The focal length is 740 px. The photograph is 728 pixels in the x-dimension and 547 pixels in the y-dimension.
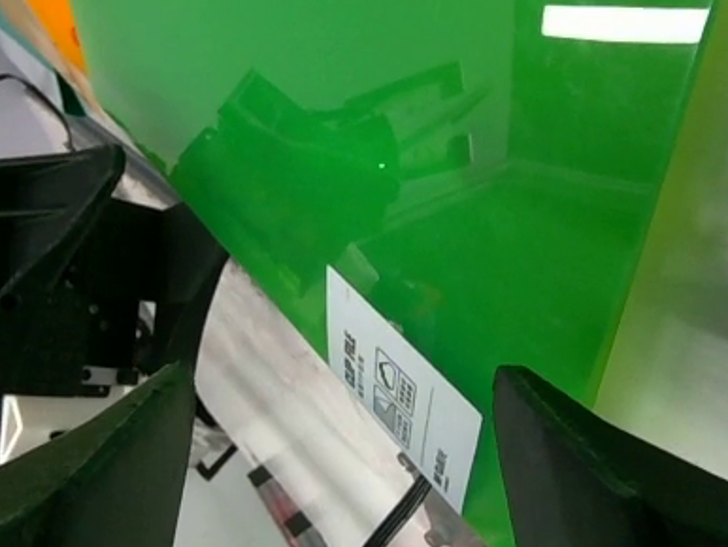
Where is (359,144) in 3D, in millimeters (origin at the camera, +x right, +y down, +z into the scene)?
(-1, -33, 190)

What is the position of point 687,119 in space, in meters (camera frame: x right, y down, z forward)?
(0.051, -0.024, 0.118)

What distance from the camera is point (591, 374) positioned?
15.6 cm

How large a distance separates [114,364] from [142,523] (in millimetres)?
277

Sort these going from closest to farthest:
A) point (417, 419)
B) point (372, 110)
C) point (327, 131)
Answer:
point (372, 110) → point (327, 131) → point (417, 419)

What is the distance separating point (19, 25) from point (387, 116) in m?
0.565

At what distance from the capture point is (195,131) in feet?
0.950

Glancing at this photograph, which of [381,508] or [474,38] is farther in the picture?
[381,508]

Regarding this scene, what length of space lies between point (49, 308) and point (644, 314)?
0.882ft

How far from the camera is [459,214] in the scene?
168mm

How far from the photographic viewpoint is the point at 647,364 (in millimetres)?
164

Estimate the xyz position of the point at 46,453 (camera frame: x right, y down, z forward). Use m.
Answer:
(-0.042, 0.024, 0.097)

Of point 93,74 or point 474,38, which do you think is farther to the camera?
point 93,74

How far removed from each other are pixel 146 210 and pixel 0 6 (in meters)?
0.406

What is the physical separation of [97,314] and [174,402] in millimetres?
252

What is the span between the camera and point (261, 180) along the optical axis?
252 millimetres

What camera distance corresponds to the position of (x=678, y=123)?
4.43 inches

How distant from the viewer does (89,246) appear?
35.8 centimetres

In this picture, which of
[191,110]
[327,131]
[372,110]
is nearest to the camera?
[372,110]

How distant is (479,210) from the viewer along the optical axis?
6.32 inches

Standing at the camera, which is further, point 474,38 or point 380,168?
point 380,168

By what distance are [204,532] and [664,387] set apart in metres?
1.946

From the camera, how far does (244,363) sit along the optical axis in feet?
2.113
